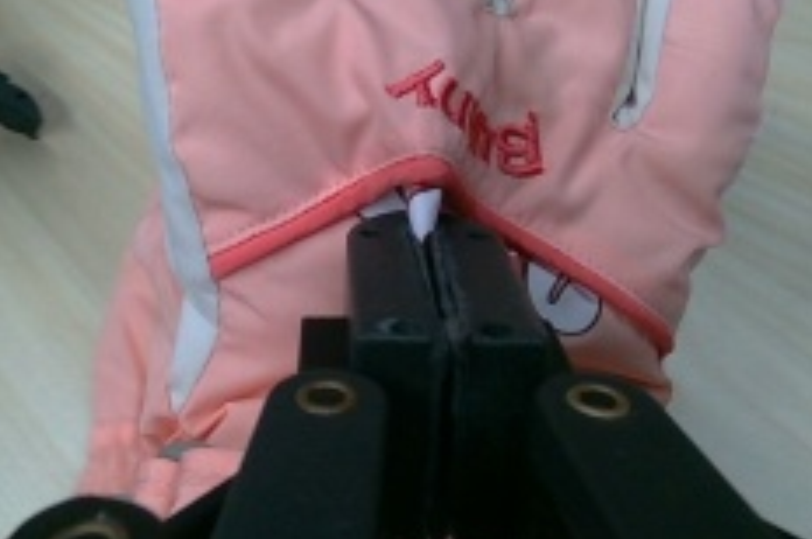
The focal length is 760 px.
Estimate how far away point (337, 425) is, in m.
0.07
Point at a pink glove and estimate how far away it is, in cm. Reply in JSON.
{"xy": [418, 29], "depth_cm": 10.6}
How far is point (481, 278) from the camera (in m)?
0.09
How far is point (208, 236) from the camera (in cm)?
11.5
